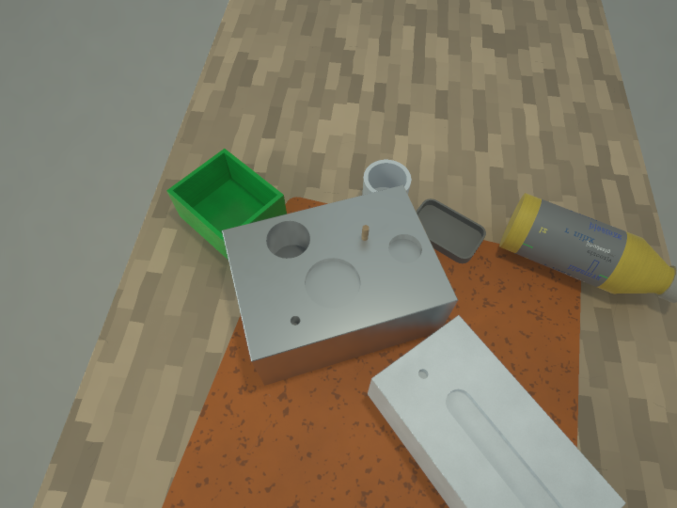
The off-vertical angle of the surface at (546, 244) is 34 deg.
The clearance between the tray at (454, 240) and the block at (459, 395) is 0.077 m.
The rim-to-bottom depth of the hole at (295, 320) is 0.013 m.
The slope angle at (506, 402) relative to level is 0 deg.
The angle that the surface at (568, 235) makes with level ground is 27 deg.
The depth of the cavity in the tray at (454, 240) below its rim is 0.008 m.
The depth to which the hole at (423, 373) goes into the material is 0.005 m.
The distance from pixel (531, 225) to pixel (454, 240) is 0.075 m.
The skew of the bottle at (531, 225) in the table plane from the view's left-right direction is 27 deg.
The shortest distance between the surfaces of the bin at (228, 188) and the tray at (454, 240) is 0.120 m.
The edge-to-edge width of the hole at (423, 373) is 0.007 m.
